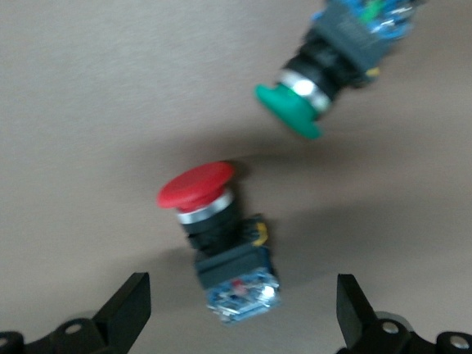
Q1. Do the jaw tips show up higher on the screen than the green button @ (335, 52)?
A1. no

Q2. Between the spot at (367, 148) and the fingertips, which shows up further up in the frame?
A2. the spot at (367, 148)

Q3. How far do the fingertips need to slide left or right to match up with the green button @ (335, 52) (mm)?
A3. 40 millimetres right

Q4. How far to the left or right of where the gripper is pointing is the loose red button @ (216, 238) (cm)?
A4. 1.3 centimetres left

